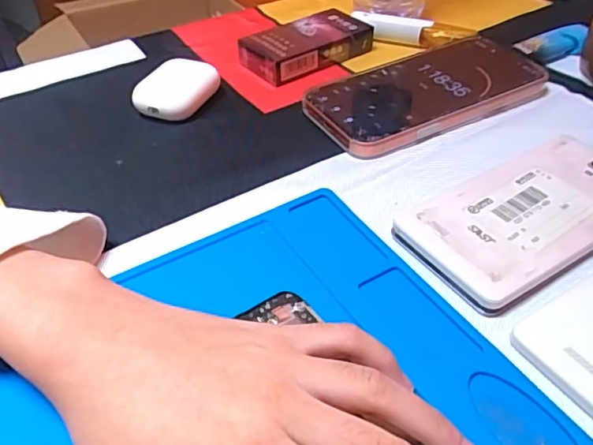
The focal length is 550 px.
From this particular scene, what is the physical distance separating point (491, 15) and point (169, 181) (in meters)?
0.347

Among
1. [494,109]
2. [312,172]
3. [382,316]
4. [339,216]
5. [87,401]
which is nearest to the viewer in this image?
[87,401]

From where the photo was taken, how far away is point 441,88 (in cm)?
38.6

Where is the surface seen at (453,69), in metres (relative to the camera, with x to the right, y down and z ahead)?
(0.115, -0.112, 0.407)

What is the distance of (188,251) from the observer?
28.5 cm

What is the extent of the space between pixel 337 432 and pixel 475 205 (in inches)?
6.29

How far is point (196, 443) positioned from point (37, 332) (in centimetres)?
7.2

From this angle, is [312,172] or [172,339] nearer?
[172,339]

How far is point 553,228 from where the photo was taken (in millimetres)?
281

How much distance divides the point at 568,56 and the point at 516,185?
198 mm

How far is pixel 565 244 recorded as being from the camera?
27.2cm

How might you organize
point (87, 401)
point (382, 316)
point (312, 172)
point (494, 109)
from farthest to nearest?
point (494, 109), point (312, 172), point (382, 316), point (87, 401)

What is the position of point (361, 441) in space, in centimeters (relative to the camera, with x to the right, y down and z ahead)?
(2.1, 7.0, 17.7)

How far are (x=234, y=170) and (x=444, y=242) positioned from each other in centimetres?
13.4

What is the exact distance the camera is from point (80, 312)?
0.671ft

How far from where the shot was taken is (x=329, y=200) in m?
0.310

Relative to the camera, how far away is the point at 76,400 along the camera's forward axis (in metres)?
0.193

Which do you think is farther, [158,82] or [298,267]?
[158,82]

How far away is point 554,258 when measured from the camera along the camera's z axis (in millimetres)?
266

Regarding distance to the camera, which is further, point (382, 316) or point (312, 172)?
point (312, 172)

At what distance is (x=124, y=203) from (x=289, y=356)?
0.159m

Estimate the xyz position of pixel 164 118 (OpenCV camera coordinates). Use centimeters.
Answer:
(-9.0, -7.1, 37.8)

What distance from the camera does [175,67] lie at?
399 millimetres
